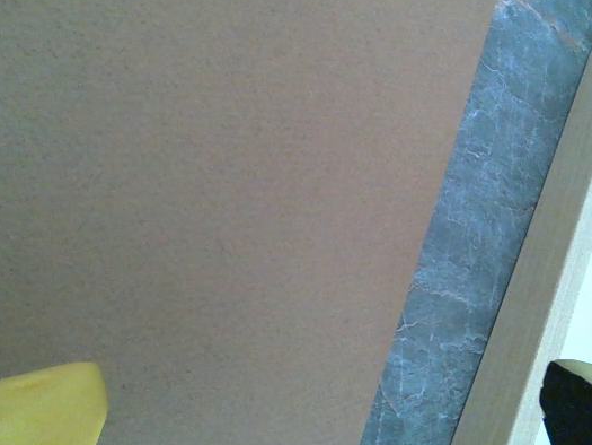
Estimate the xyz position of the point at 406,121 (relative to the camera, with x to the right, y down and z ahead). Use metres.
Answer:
(0.045, -0.041, 0.177)

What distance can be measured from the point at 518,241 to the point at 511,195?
23mm

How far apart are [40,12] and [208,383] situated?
0.110m

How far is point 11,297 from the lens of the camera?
0.110 meters

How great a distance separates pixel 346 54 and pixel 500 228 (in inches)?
4.54

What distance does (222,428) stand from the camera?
0.446 ft

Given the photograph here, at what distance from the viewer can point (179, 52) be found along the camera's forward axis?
0.132 m

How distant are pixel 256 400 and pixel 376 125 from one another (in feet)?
0.350

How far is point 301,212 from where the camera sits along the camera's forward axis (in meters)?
0.152

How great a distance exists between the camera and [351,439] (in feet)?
0.528

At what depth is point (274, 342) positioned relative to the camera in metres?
0.146

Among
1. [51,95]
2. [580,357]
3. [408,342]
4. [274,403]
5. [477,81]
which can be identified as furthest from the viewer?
[580,357]

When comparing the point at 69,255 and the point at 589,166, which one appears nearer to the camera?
the point at 69,255

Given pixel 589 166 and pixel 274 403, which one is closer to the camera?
pixel 274 403

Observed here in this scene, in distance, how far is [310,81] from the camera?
0.155 meters

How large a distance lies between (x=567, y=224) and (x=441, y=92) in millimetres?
92

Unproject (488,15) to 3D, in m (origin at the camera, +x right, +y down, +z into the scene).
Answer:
(0.093, -0.099, 0.207)

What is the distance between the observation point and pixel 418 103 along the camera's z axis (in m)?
0.181

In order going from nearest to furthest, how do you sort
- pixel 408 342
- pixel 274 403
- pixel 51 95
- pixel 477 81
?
pixel 51 95 → pixel 274 403 → pixel 408 342 → pixel 477 81

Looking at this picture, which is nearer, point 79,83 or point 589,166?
point 79,83

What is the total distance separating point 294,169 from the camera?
0.495ft

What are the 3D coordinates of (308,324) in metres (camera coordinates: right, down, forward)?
(0.004, 0.035, 0.152)

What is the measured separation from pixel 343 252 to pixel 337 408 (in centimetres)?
5.6
